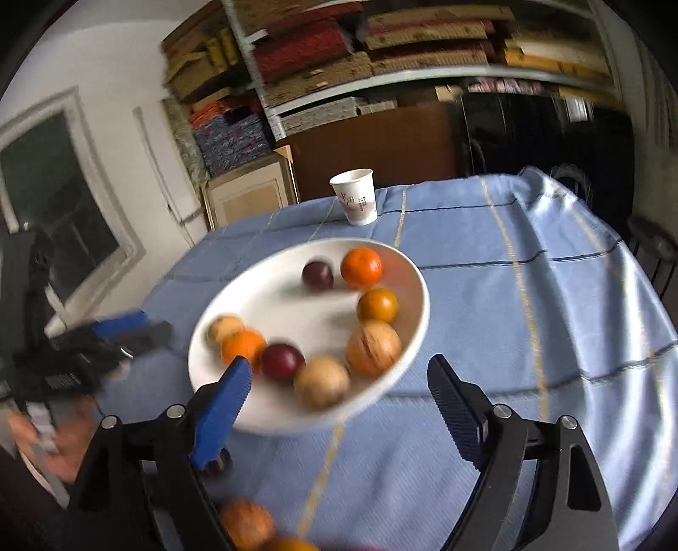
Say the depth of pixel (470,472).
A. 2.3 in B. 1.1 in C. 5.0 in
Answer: C
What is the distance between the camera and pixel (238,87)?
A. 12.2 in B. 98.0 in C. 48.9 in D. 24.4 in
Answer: C
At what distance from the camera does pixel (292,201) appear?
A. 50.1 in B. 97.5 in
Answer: A
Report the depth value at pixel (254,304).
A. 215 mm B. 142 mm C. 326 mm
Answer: C
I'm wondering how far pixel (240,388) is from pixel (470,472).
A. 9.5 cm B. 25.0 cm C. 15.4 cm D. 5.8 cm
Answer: C
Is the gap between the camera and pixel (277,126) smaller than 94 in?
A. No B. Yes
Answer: B
